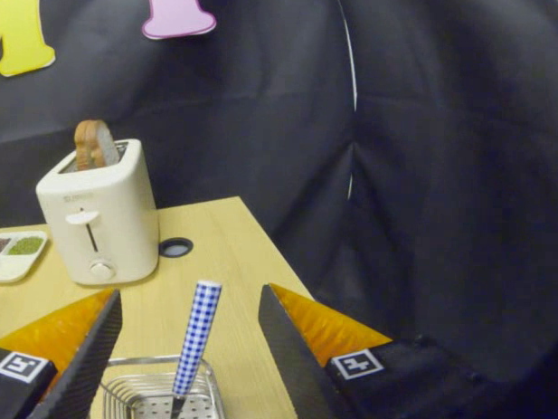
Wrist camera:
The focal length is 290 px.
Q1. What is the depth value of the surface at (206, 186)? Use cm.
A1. About 66.9 cm.

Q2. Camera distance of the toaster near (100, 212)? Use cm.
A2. About 27.3 cm.

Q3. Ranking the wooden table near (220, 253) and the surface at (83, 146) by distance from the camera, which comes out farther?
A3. The wooden table near (220, 253).

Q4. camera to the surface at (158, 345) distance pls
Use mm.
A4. About 249 mm.

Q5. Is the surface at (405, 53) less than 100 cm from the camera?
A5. Yes.

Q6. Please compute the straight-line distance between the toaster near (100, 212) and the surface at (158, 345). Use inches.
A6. About 7.0 in.

